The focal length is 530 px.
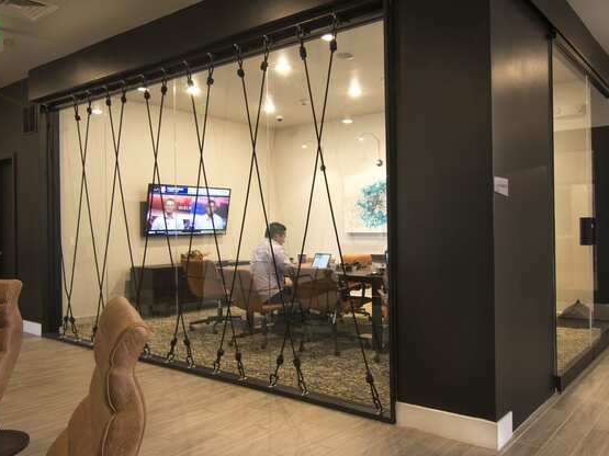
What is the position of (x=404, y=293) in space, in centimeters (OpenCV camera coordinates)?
(59, 38, 312)

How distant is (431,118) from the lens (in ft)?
9.86

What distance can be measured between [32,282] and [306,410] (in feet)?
13.2

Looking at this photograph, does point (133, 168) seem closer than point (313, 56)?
No

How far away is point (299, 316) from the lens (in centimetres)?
381

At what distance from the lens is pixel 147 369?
14.5 feet

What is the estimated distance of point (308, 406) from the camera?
3.50m

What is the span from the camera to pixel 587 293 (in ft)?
15.1

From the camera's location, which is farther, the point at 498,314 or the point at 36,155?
the point at 36,155

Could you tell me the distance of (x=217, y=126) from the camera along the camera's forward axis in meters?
4.26

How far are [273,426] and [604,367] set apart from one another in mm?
2959

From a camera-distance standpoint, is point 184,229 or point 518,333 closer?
point 518,333

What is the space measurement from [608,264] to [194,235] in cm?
406

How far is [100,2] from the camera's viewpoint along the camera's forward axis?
4100 millimetres

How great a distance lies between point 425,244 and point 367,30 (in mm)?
1441

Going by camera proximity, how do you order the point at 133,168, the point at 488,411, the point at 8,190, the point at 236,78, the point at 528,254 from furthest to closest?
1. the point at 8,190
2. the point at 133,168
3. the point at 236,78
4. the point at 528,254
5. the point at 488,411

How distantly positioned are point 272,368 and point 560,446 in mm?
1912

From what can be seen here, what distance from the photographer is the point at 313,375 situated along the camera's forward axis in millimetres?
3780

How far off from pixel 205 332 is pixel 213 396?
2.63 feet

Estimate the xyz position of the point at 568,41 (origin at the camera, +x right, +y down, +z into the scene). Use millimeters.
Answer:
(1991, -1410, 4030)

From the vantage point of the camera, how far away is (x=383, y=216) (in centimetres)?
329

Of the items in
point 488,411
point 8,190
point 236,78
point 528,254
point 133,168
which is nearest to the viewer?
point 488,411

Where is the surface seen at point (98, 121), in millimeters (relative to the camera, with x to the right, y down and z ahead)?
(-2129, -1104, 5391)
